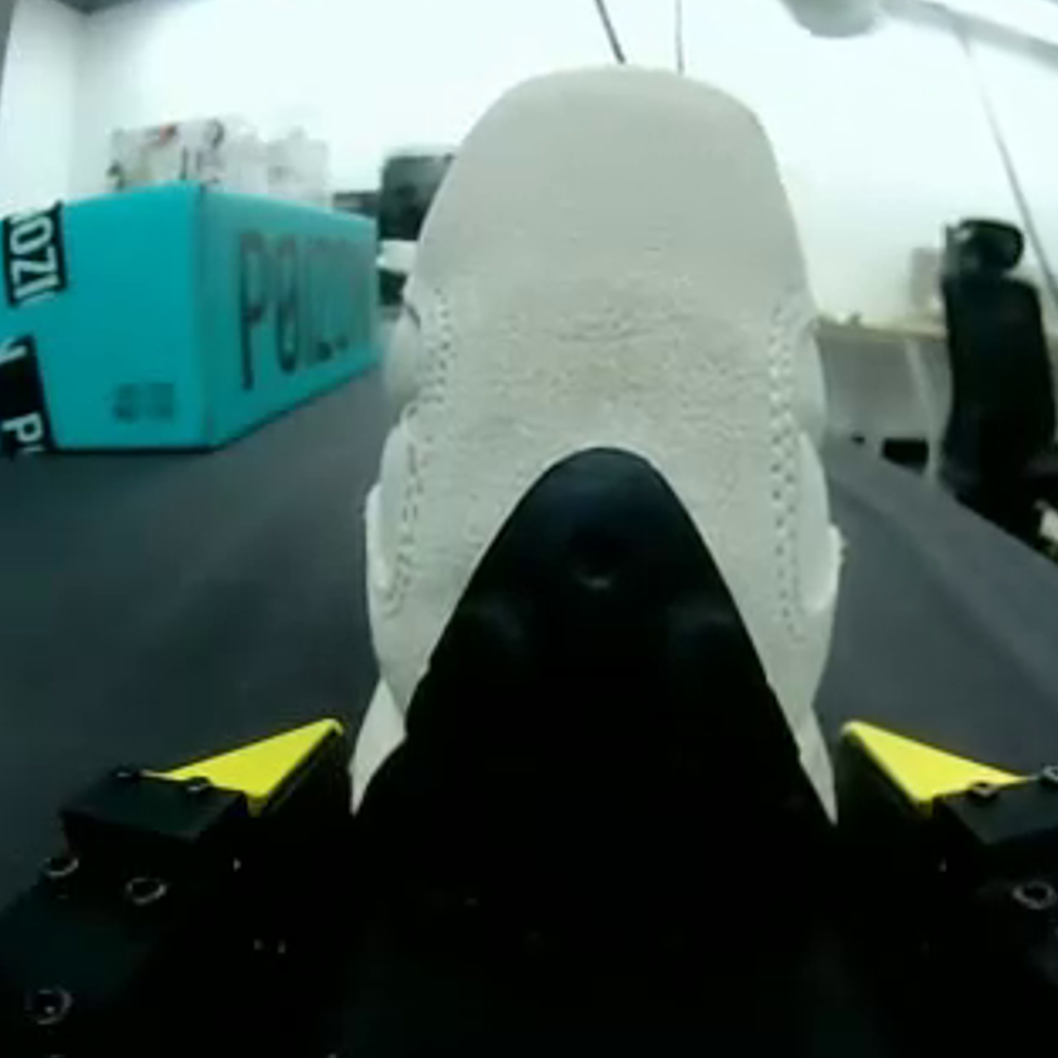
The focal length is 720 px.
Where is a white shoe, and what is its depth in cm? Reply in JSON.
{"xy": [605, 293], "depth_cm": 8.9}
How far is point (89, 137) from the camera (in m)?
2.734
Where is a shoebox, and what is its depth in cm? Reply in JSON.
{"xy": [174, 313], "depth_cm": 34.9}
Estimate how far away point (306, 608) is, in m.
0.200
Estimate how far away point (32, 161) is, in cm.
243.9
